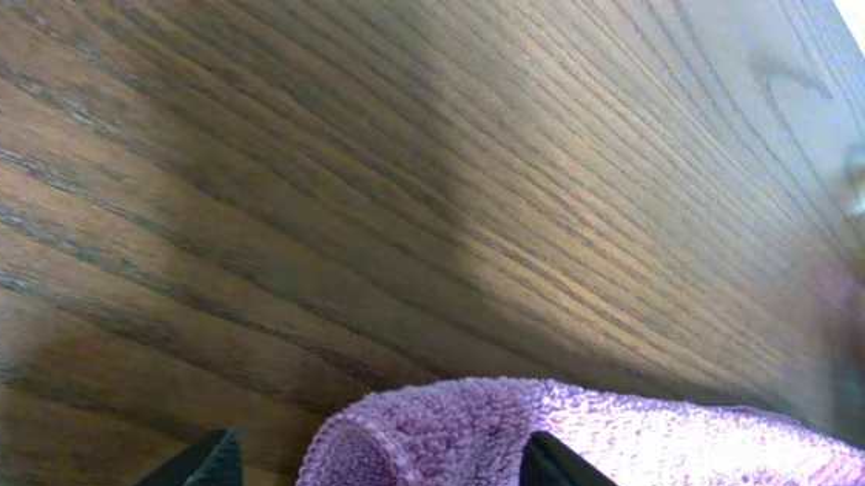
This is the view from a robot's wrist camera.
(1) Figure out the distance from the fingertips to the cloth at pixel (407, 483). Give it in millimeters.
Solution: 11 millimeters
